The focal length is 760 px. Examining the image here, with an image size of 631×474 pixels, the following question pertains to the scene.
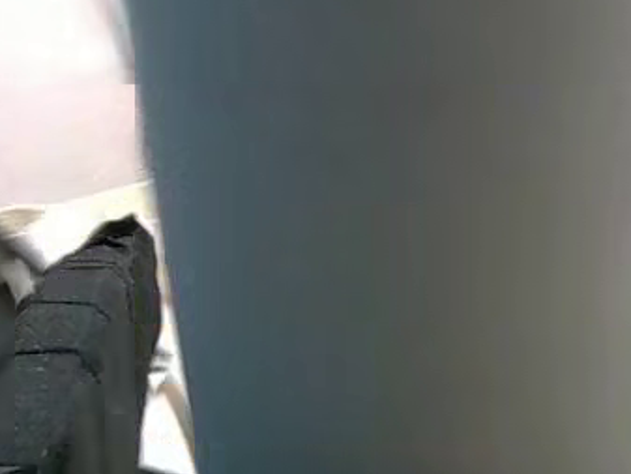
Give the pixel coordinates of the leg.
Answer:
[425,177]

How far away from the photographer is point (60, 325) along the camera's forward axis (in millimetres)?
75

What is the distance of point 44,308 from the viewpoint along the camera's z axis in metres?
0.077

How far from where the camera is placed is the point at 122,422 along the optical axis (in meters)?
0.079

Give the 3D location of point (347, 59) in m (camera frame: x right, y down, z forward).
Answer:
(0.002, -0.011, 0.045)

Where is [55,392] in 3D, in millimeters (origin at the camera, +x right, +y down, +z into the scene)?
(-23, 14, 67)

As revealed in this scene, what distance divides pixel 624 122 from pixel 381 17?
17mm

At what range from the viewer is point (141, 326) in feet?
0.302

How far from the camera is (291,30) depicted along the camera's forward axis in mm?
45

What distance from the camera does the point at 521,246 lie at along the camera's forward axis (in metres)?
0.050

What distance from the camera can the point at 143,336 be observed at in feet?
0.305

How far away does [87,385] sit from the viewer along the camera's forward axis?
0.225ft

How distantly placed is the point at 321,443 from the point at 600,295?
0.023m
